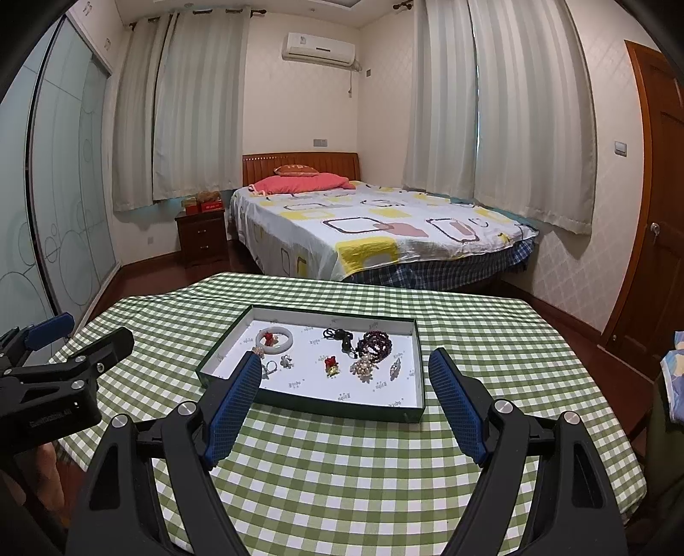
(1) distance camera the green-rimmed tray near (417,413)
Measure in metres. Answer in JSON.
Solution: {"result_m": 0.30}
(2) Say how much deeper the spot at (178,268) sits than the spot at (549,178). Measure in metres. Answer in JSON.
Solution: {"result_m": 0.94}
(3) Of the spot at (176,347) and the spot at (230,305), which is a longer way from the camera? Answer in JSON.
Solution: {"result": "spot at (230,305)"}
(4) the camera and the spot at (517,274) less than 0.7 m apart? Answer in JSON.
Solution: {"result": false}
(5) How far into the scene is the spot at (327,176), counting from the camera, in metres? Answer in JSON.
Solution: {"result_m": 2.39}
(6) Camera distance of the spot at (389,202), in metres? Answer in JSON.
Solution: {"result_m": 1.64}
